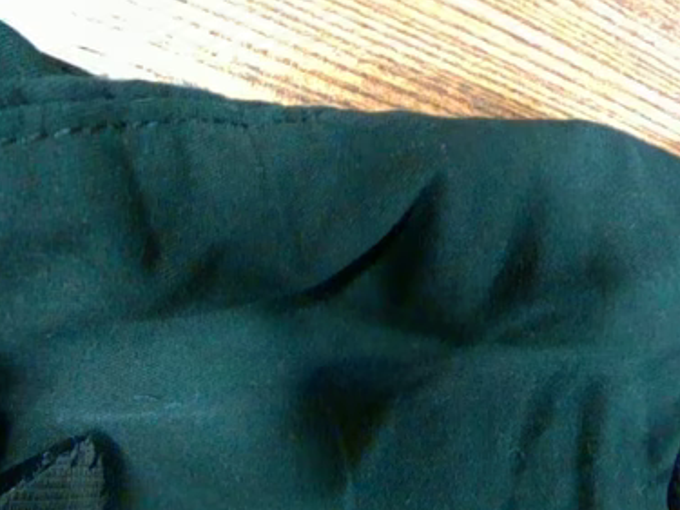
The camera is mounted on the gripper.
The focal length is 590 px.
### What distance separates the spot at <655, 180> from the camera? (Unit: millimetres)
It's roughly 134 millimetres from the lens.

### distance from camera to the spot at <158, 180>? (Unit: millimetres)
The spot at <158, 180> sits about 102 millimetres away.

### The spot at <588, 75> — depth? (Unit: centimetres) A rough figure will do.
The camera is 13 centimetres from the spot at <588, 75>.

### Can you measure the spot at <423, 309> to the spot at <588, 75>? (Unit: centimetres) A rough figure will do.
7 centimetres or so.

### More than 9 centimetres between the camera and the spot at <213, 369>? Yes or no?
yes

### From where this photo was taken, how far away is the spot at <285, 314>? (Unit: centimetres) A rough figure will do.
It's about 11 centimetres away.

